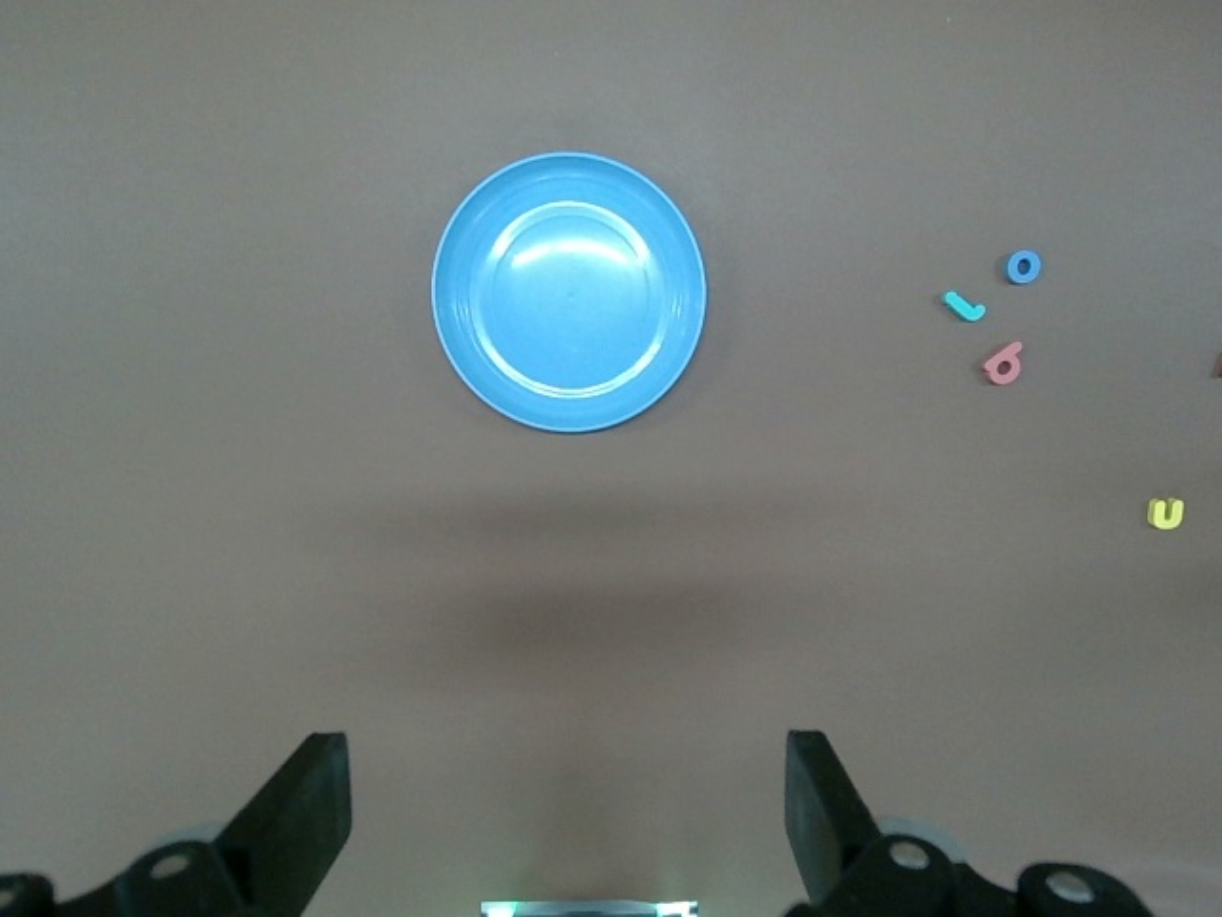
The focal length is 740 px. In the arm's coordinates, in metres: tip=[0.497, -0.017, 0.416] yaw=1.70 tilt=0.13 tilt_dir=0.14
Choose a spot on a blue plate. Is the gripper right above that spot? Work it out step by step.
Blue plate: pixel (566, 268)
Where the gripper would land: (602, 428)
Error right in the image ≈ -0.024 m
Error up in the image ≈ 0.120 m
Image right, in the arm's axes = (cos(yaw), sin(yaw)) = (cos(1.70), sin(1.70)) = (-0.129, 0.992)
Image up, in the arm's axes = (-sin(yaw), cos(yaw)) = (-0.992, -0.129)
Move = error right × image right + error up × image up = -0.024 × (-0.129, 0.992) + 0.120 × (-0.992, -0.129) = (-0.116, -0.039) m
Goal = tip + move = (0.497, -0.017) + (-0.116, -0.039) = (0.381, -0.056) m
Length of the move = √((-0.116)² + (-0.039)²) = 0.122 m
Lined up (within 0.02 m)? 0.122 ≥ 0.02, so no
